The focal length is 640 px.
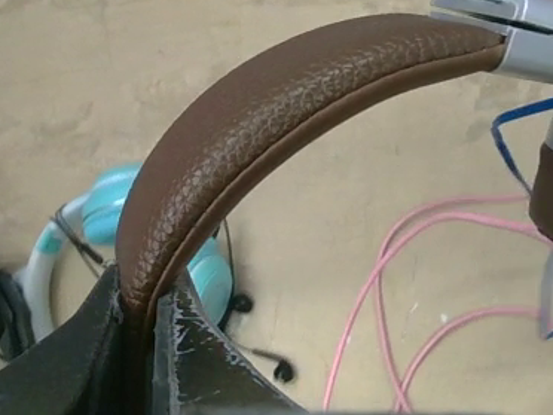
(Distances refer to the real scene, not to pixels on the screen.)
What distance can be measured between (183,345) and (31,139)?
56.8cm

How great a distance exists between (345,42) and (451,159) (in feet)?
1.40

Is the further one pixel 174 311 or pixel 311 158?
pixel 311 158

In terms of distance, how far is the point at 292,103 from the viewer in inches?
4.33

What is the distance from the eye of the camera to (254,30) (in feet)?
1.94

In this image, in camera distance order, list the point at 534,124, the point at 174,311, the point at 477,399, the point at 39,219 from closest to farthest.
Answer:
the point at 174,311
the point at 477,399
the point at 534,124
the point at 39,219

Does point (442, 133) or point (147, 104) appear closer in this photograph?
point (442, 133)

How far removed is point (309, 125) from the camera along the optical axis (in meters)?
0.11

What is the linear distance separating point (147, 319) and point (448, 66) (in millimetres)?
70

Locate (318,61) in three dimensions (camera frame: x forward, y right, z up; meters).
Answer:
(0.115, 0.007, 0.026)

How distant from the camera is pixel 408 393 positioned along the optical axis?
488 millimetres

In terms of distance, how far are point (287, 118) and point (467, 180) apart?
0.43 metres

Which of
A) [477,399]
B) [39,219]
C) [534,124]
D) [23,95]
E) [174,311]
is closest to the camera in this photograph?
[174,311]

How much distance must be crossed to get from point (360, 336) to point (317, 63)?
41.3 cm

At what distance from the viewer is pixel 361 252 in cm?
52.0

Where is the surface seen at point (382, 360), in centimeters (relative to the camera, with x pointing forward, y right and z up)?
(49.7, 7.7, -11.3)

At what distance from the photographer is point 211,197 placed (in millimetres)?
110

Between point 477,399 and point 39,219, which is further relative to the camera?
point 39,219

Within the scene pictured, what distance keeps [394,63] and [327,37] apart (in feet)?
0.05

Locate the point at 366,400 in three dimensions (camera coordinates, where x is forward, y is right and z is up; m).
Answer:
(0.492, 0.064, -0.142)

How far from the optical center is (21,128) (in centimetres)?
61.3

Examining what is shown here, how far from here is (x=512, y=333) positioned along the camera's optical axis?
19.17 inches

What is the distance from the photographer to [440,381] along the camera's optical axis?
19.15 inches
